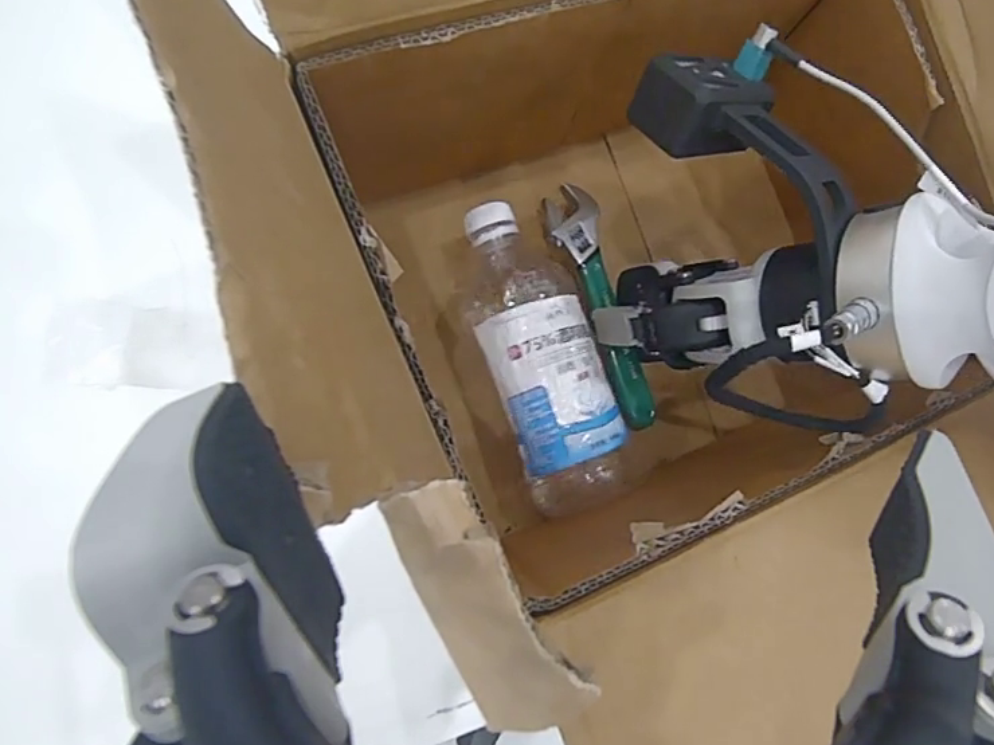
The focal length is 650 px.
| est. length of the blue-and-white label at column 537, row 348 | 91 millimeters |
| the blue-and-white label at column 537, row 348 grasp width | 59 millimeters |
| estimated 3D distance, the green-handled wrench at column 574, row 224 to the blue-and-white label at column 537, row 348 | 95 millimeters |
